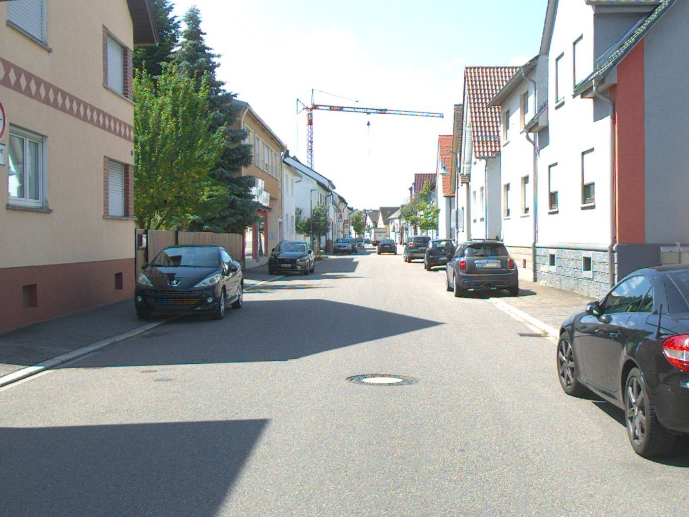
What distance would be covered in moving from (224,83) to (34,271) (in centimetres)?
2184

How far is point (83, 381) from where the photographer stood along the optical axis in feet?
31.5

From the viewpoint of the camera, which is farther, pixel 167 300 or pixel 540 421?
pixel 167 300

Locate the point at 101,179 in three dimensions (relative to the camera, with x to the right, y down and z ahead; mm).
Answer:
(-5371, -1680, 18952)

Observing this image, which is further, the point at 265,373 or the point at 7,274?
the point at 7,274

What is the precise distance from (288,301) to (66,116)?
697 centimetres

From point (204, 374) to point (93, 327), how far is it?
5.87 m

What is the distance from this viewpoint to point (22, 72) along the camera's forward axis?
14356mm

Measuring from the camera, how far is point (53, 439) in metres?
6.83

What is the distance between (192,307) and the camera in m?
16.3

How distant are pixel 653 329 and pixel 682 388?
418 mm

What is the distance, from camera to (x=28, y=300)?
49.5 ft

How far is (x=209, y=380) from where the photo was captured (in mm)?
9280

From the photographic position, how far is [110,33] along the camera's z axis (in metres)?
19.9

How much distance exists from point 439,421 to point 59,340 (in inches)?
313

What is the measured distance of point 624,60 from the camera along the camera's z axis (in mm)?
18432

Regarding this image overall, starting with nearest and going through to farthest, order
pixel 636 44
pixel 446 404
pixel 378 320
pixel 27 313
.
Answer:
pixel 446 404 → pixel 27 313 → pixel 378 320 → pixel 636 44

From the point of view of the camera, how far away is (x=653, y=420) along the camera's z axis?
19.1ft

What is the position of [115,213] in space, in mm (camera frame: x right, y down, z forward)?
(-5517, -1029, 20636)

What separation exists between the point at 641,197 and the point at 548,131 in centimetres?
749

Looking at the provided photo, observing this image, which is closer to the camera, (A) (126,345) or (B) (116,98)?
(A) (126,345)

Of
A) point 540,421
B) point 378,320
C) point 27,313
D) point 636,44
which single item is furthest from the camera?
point 636,44

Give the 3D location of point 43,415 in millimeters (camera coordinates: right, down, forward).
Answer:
(-2708, 1343, 7789)
